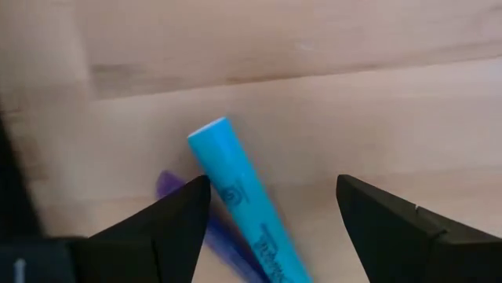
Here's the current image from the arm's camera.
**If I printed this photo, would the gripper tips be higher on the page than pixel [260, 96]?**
No.

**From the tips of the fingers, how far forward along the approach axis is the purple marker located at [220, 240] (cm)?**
0.6 cm.

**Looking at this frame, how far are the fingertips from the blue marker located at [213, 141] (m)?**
0.035 m.

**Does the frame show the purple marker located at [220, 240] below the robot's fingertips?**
Yes.

